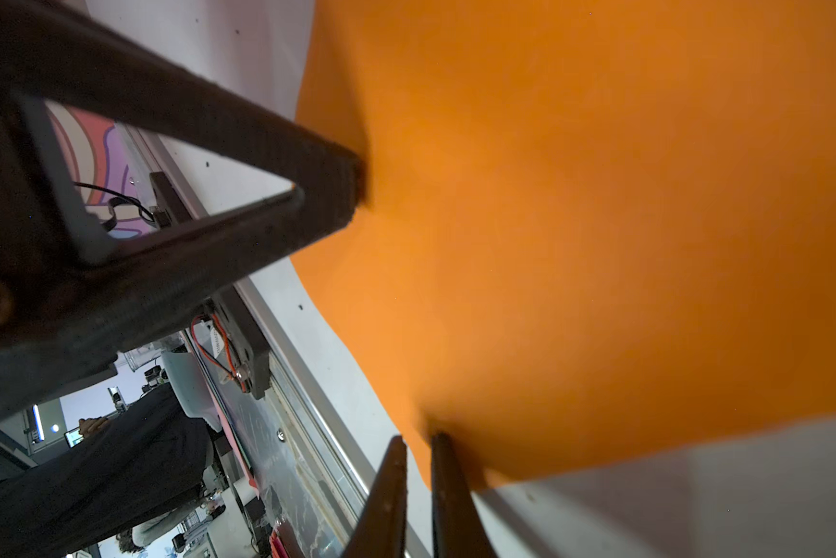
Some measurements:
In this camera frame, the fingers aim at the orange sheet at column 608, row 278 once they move up.
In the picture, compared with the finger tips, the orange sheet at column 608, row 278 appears higher.
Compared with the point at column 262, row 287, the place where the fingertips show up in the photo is lower.
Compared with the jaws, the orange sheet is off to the right.
